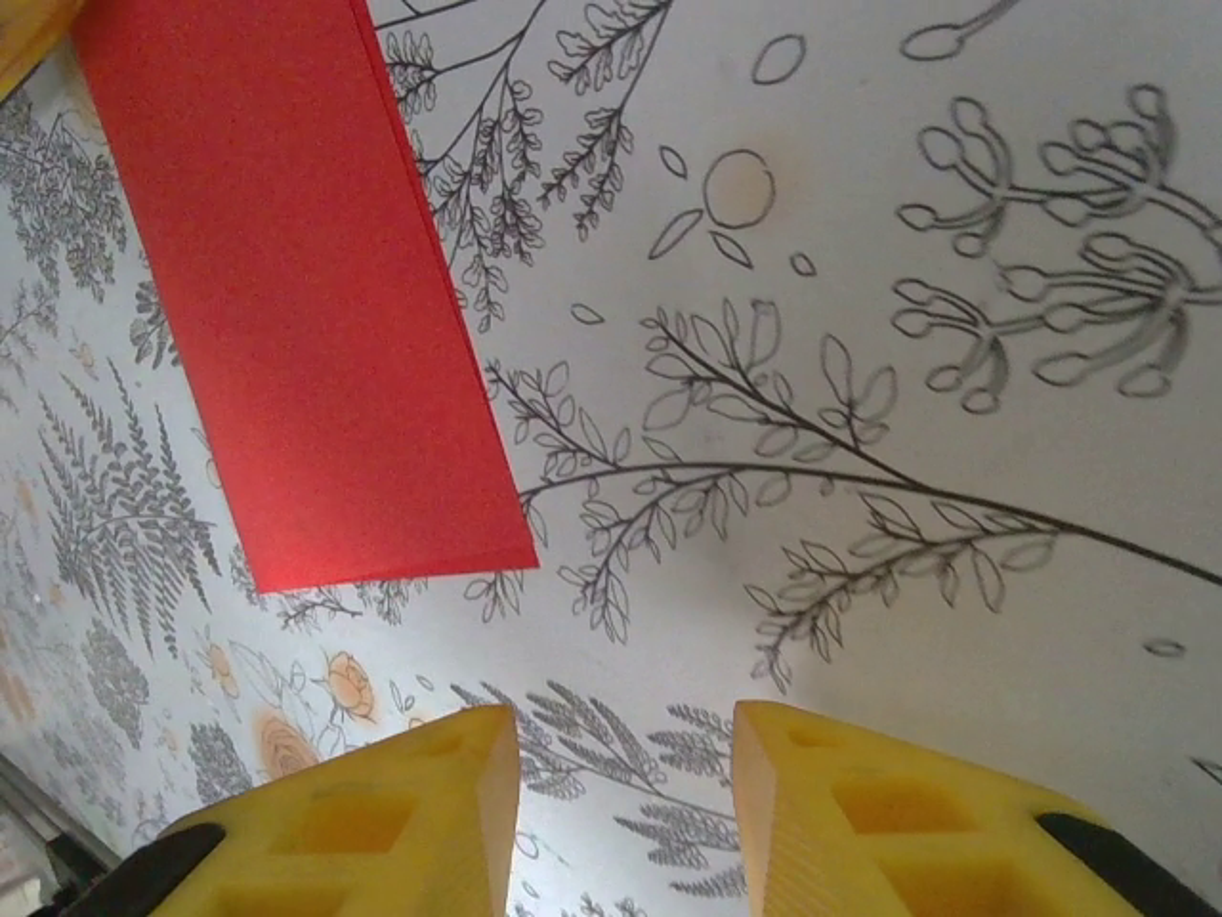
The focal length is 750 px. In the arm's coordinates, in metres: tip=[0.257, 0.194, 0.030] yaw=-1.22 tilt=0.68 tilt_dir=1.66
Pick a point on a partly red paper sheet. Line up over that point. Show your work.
Partly red paper sheet: at (252, 125)
Where the gripper would land: (707, 673)
Gap right in the image ≈ -0.099 m
Gap up in the image ≈ 0.083 m
Image right, in the arm's axes = (cos(yaw), sin(yaw)) = (cos(-1.22), sin(-1.22)) = (0.344, -0.939)
Image up, in the arm's axes = (-sin(yaw), cos(yaw)) = (0.939, 0.344)
Move = gap right * image right + gap up * image up = -0.099 * (0.344, -0.939) + 0.083 * (0.939, 0.344) = (0.044, 0.122) m
New position = tip + move = (0.257, 0.194) + (0.044, 0.122) = (0.301, 0.316) m
Distance to move = sqrt(0.044^2 + 0.122^2) = 0.130 m
Lined up before the move (within 0.02 m)? 0.130 >= 0.02, so no
